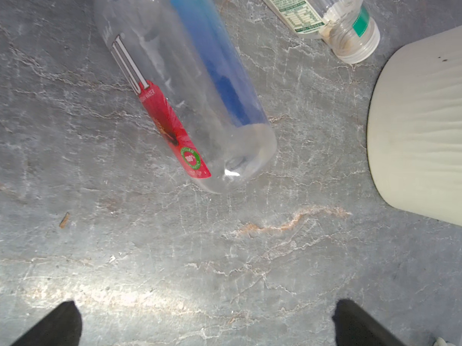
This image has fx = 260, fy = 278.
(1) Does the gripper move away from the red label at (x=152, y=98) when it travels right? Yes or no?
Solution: yes
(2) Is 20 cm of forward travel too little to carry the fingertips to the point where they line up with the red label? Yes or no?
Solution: no
